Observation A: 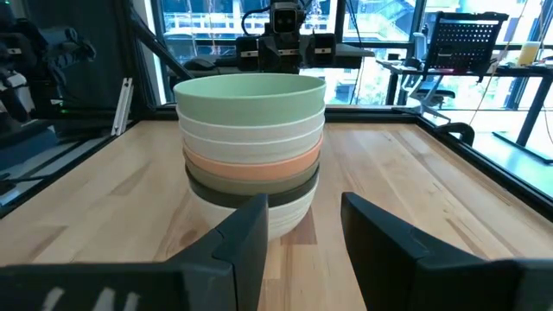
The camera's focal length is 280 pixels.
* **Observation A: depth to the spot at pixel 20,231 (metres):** 0.34
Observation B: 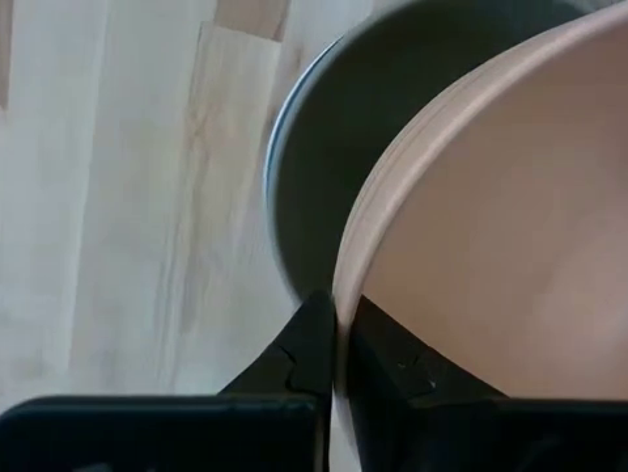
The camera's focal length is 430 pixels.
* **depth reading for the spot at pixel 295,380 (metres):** 0.06
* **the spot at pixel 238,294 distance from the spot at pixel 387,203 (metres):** 0.20
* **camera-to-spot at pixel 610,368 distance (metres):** 0.16
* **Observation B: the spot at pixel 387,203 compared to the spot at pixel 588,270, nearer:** spot at pixel 387,203
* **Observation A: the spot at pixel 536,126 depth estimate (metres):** 3.02
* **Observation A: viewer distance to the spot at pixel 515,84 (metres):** 3.49
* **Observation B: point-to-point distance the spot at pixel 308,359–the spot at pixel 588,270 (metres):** 0.14
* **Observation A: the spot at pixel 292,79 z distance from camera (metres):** 0.34
